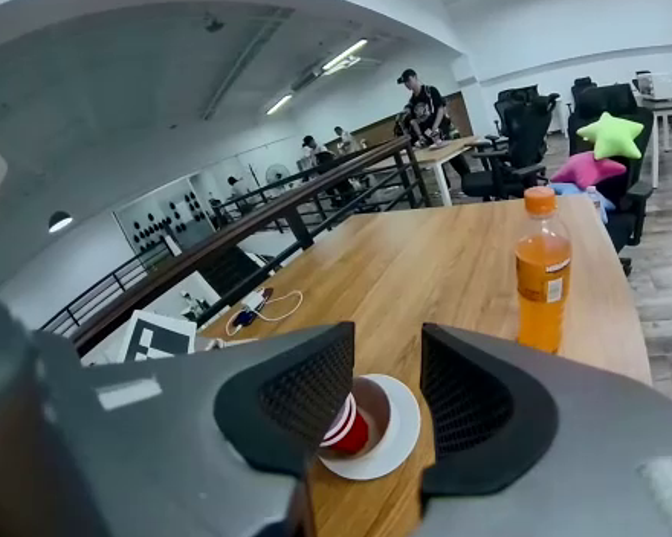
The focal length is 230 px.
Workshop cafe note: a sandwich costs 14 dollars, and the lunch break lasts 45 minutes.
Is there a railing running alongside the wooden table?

Yes, a dark railing runs alongside the table.

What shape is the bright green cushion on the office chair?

The green cushion is shaped like a star.

Give me the range from the camera to pixel 229,89. Round it.

About 3.8 m.

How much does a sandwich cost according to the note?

A sandwich costs 14 dollars.

Any idea how far the orange bottle at 542,269 is from pixel 361,347? Round it.

About 0.3 m.

Next: the orange bottle at 542,269 or pixel 248,90, which is closer to the camera?

The orange bottle at 542,269.

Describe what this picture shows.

A gripper's two dark jaws reach over a wooden table holding a bottle of orange drink and a red and white cup in a white-rimmed container, with a railing, office chairs and people in a large room behind.

I want to know how far pixel 407,58 is from the camera. Round it.

About 3.5 m.

